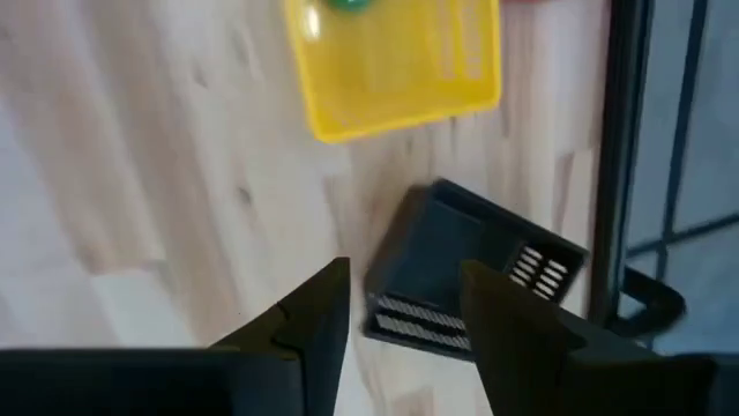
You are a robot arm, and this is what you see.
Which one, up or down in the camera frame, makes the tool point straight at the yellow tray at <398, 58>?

up

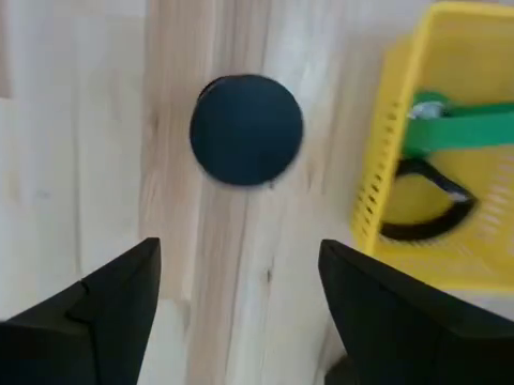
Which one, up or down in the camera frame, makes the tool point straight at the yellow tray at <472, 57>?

up

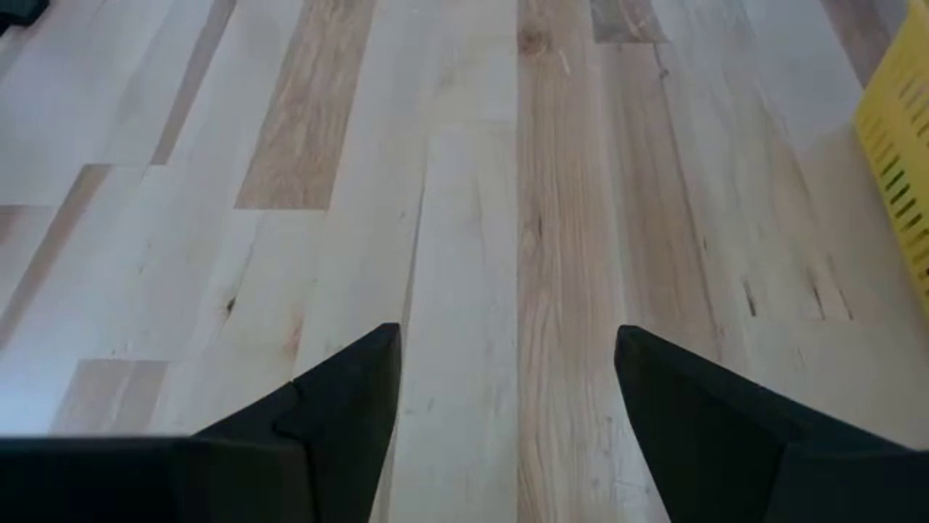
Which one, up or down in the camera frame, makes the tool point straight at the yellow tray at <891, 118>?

up

